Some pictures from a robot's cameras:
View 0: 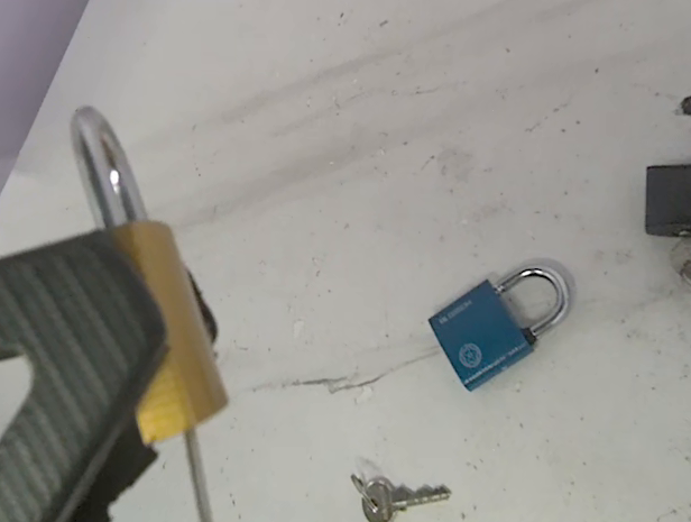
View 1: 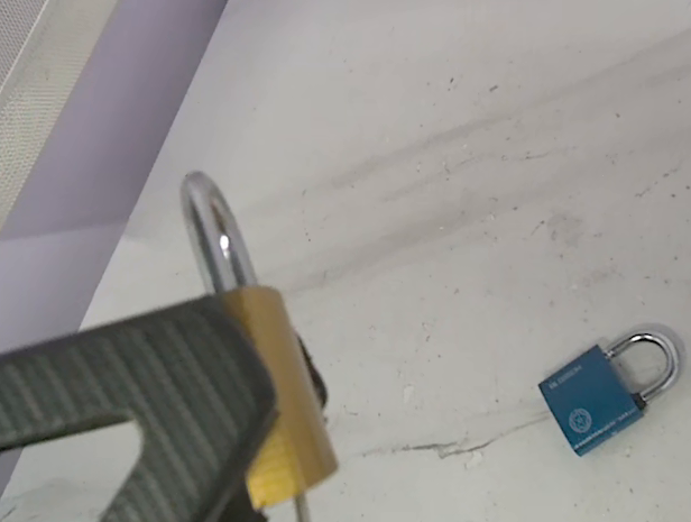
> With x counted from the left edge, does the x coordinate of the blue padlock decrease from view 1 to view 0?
Yes.
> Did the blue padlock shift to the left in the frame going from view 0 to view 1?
No.
